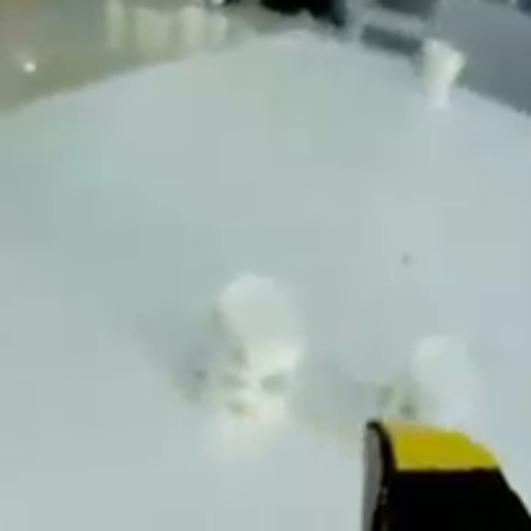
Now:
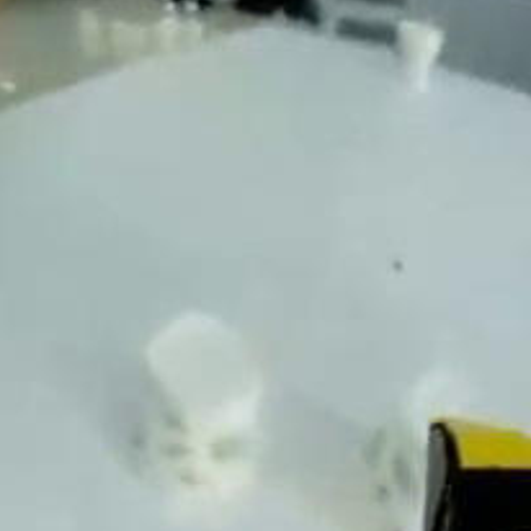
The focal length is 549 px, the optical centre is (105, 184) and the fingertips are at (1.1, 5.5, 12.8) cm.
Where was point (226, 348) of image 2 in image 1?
[274, 306]
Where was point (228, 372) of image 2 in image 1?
[275, 325]
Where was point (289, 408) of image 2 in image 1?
[315, 364]
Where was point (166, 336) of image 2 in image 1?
[231, 291]
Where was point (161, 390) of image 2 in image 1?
[227, 332]
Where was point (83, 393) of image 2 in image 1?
[142, 344]
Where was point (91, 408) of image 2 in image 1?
[149, 356]
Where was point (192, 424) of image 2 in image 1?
[251, 360]
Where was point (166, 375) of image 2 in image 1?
[233, 319]
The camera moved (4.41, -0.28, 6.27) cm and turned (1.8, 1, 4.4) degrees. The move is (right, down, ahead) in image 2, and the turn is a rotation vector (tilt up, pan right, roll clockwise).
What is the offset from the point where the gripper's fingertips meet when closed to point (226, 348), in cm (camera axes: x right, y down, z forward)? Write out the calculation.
Match in image 1: (274, 306)
Lens distortion: too large to triangulate
Depth ≈ 22.9 cm
Right of the camera ≈ 5.3 cm
Down from the camera ≈ 7.2 cm
Offset = (right, down, depth) - fingertips = (5.3, 7.2, 22.9) - (1.1, 5.5, 12.8) = (4.2, 1.7, 10.1) cm
If I closed now, would that point be between the fingertips? no
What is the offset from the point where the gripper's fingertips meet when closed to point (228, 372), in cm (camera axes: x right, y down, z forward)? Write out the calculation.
Match in image 1: (275, 325)
Lens distortion: too large to triangulate
Depth ≈ 21.8 cm
Right of the camera ≈ 5.1 cm
Down from the camera ≈ 7.9 cm
Offset = (right, down, depth) - fingertips = (5.1, 7.9, 21.8) - (1.1, 5.5, 12.8) = (4.0, 2.4, 9.0) cm
If I closed now, would that point be between the fingertips? no
